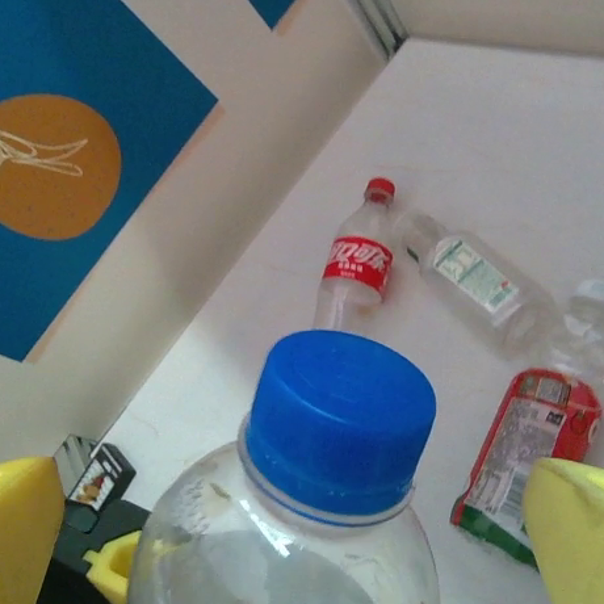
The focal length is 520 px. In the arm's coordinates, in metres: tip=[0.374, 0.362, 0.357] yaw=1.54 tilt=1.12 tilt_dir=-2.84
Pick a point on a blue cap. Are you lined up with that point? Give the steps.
Blue cap: pixel (339, 405)
Where the gripper would land if it went straight down: (293, 483)
Offset right in the image ≈ 0.017 m
Offset up in the image ≈ 0.008 m
Image right, in the arm's axes = (cos(yaw), sin(yaw)) = (cos(1.54), sin(1.54)) = (0.031, 1.000)
Image up, in the arm's axes = (-sin(yaw), cos(yaw)) = (-1.000, 0.031)
Move = offset right · image right + offset up · image up = 0.017 · (0.031, 1.000) + 0.008 · (-1.000, 0.031) = (-0.007, 0.017) m
Goal = tip + move = (0.374, 0.362) + (-0.007, 0.017) = (0.367, 0.379) m
Length of the move = √((-0.007)² + 0.017²) = 0.018 m
Lined up (within 0.02 m)? 0.018 < 0.02, so yes
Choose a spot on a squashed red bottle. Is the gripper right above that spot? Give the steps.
Squashed red bottle: pixel (525, 444)
Where the gripper would land if it went straight down: (293, 483)
Offset right in the image ≈ -0.006 m (as if seen from straight overhead; perspective puts the point's pixel right of the landing spot)
Offset up in the image ≈ 0.075 m
Image right, in the arm's axes = (cos(yaw), sin(yaw)) = (cos(1.54), sin(1.54)) = (0.031, 1.000)
Image up, in the arm's axes = (-sin(yaw), cos(yaw)) = (-1.000, 0.031)
Move = offset right · image right + offset up · image up = -0.006 · (0.031, 1.000) + 0.075 · (-1.000, 0.031) = (-0.075, -0.004) m
Goal = tip + move = (0.374, 0.362) + (-0.075, -0.004) = (0.299, 0.358) m
Length of the move = √((-0.075)² + (-0.004)²) = 0.075 m
Lined up (within 0.02 m)? 0.075 ≥ 0.02, so no
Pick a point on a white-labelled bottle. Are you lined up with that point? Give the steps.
White-labelled bottle: pixel (473, 280)
Where the gripper would land if it went straight down: (293, 483)
Offset right in the image ≈ -0.017 m (as if seen from straight overhead; perspective puts the point's pixel right of the landing spot)
Offset up in the image ≈ 0.208 m
Image right, in the arm's axes = (cos(yaw), sin(yaw)) = (cos(1.54), sin(1.54)) = (0.031, 1.000)
Image up, in the arm's axes = (-sin(yaw), cos(yaw)) = (-1.000, 0.031)
Move = offset right · image right + offset up · image up = -0.017 · (0.031, 1.000) + 0.208 · (-1.000, 0.031) = (-0.209, -0.011) m
Goal = tip + move = (0.374, 0.362) + (-0.209, -0.011) = (0.165, 0.351) m
Length of the move = √((-0.209)² + (-0.011)²) = 0.209 m
Lined up (within 0.02 m)? 0.209 ≥ 0.02, so no
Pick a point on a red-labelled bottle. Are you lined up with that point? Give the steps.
Red-labelled bottle: pixel (357, 254)
Where the gripper would land if it went straight down: (293, 483)
Offset right in the image ≈ -0.117 m (as if seen from straight overhead; perspective puts the point's pixel right of the landing spot)
Offset up in the image ≈ 0.275 m
Image right, in the arm's axes = (cos(yaw), sin(yaw)) = (cos(1.54), sin(1.54)) = (0.031, 1.000)
Image up, in the arm's axes = (-sin(yaw), cos(yaw)) = (-1.000, 0.031)
Move = offset right · image right + offset up · image up = -0.117 · (0.031, 1.000) + 0.275 · (-1.000, 0.031) = (-0.279, -0.108) m
Goal = tip + move = (0.374, 0.362) + (-0.279, -0.108) = (0.095, 0.254) m
Length of the move = √((-0.279)² + (-0.108)²) = 0.299 m
Lined up (within 0.02 m)? 0.299 ≥ 0.02, so no
